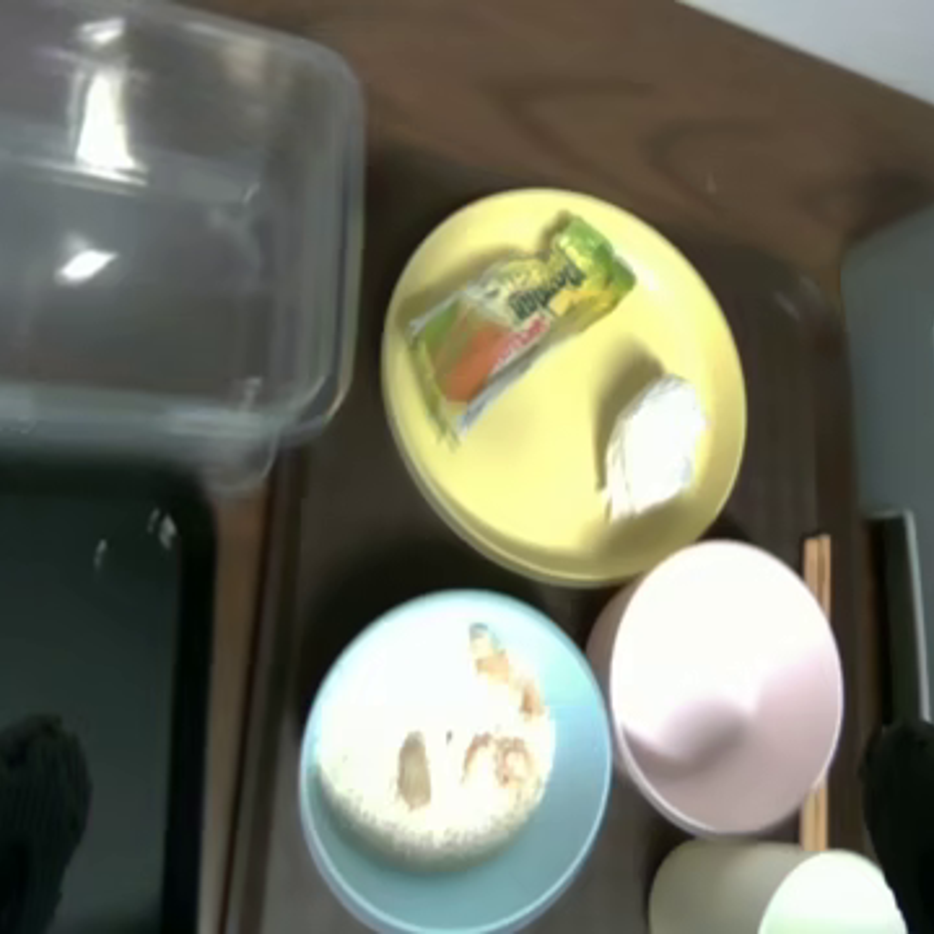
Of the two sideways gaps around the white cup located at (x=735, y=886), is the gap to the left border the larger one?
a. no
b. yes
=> b
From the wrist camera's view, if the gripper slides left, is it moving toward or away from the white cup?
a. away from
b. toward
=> a
